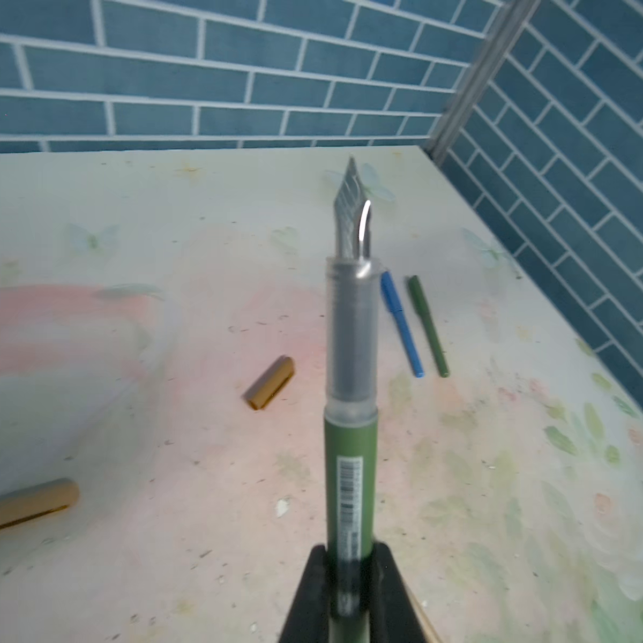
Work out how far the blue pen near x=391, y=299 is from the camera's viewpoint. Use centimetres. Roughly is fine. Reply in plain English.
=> Looking through the camera, the blue pen near x=391, y=299 is about 44 centimeters away.
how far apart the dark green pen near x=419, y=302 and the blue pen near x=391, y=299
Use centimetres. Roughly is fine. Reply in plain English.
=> Between the dark green pen near x=419, y=302 and the blue pen near x=391, y=299, the distance is 4 centimeters.
